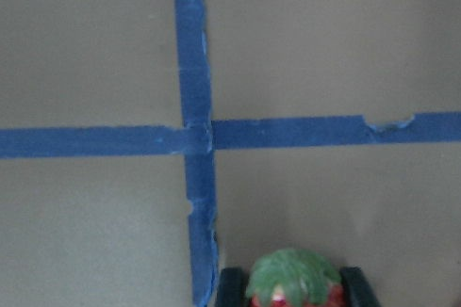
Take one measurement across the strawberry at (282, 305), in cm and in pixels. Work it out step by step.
Physical span ≈ 3.0 cm
Endpoints: (248, 305), (345, 305)
Span in the image = 345 - 248 = 97 px
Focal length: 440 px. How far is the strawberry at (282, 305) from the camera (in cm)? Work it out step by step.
Distance from the camera = focal length * physical span / span in the image = 440 * 3.0 / 97 = 13.6 cm
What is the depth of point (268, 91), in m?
0.14
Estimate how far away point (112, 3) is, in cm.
13.4
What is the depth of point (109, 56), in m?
0.14
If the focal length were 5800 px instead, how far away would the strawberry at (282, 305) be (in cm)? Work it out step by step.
Distance from the camera = focal length * physical span / span in the image = 5800 * 3.0 / 97 = 179.4 cm
